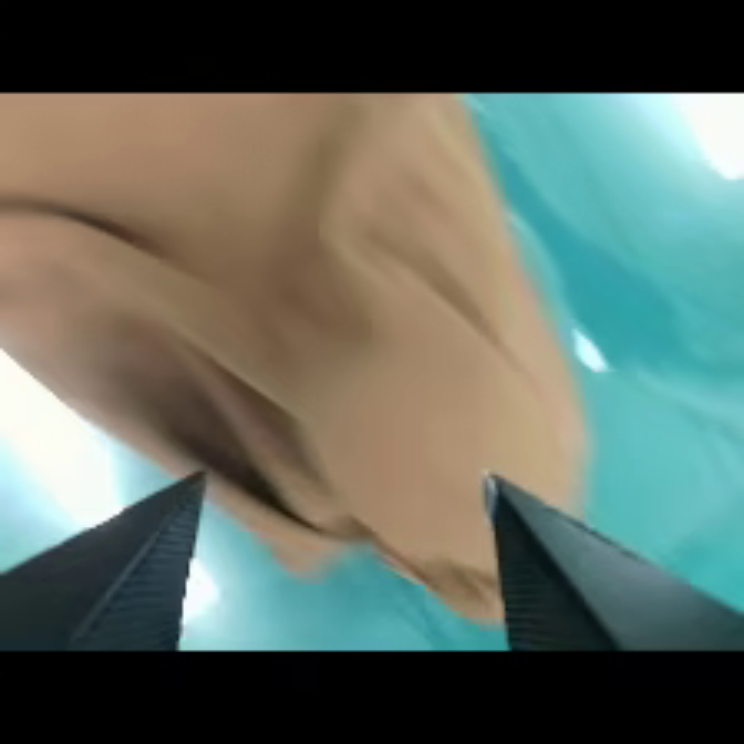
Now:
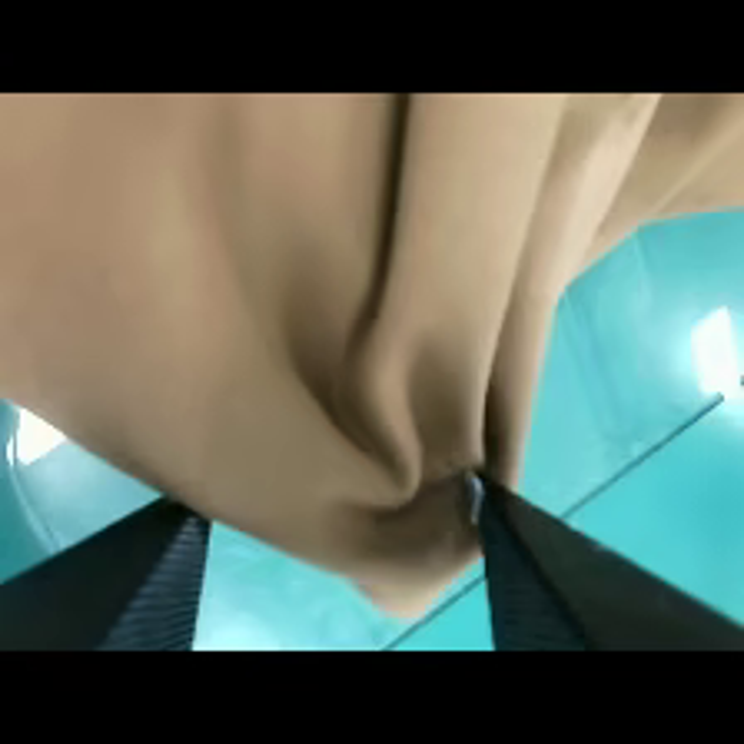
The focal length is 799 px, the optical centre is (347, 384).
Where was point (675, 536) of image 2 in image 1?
out of view
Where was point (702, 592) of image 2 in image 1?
out of view
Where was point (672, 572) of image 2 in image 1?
out of view
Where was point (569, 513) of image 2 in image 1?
out of view
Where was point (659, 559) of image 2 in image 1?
out of view
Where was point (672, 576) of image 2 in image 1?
out of view
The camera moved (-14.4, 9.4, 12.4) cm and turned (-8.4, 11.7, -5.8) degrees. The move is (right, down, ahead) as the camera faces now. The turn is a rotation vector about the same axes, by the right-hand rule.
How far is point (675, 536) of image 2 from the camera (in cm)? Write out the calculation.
Match in image 1: out of view, so can't triangulate
Depth by eye ≈ 37.2 cm
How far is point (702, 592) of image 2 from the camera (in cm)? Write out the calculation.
Match in image 1: out of view, so can't triangulate
Depth by eye ≈ 39.2 cm
